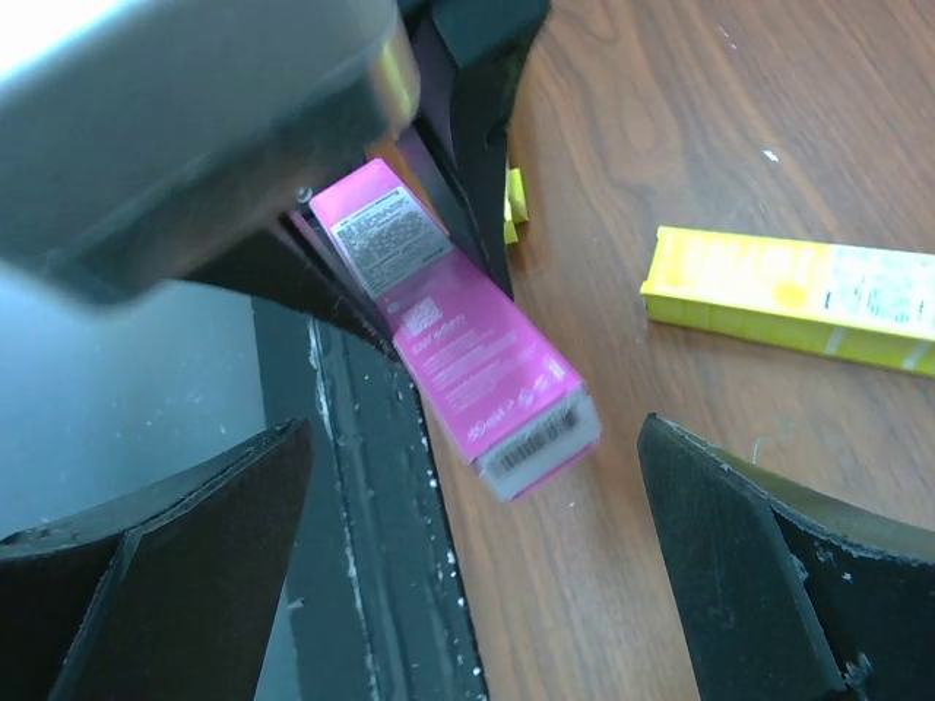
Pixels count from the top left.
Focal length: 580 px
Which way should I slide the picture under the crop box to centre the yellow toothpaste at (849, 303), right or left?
Left.
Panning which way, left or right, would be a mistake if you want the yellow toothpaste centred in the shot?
Left.
